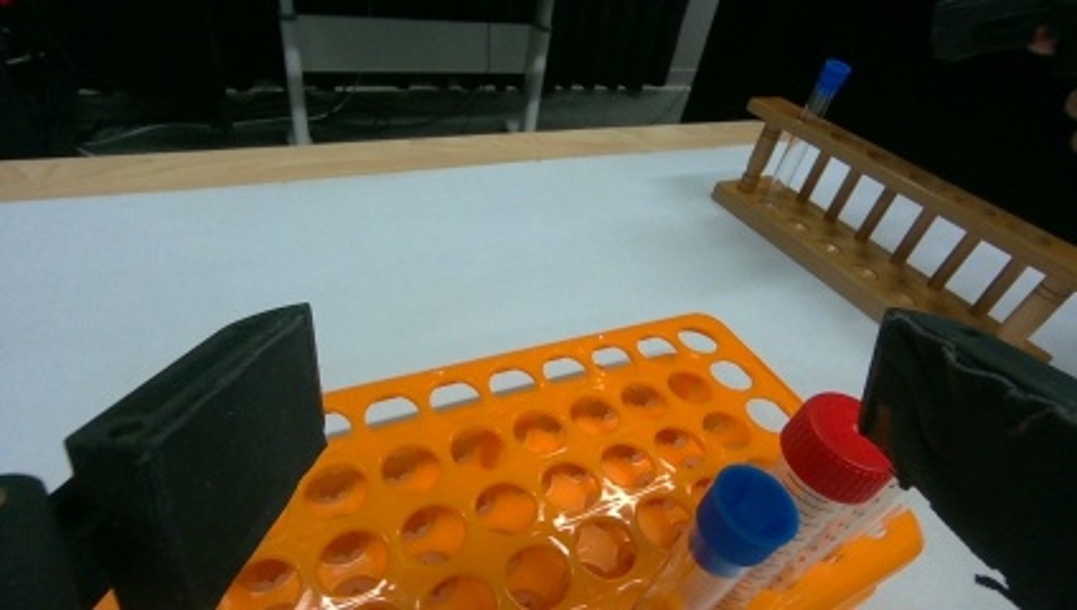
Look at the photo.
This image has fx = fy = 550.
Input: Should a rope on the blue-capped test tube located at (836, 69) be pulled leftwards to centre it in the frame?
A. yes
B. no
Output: A
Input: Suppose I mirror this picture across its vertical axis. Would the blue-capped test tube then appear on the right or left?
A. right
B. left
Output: B
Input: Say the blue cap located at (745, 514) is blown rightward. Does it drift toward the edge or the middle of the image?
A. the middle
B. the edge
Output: B
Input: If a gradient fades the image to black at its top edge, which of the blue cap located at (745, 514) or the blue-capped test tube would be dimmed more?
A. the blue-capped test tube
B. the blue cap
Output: A
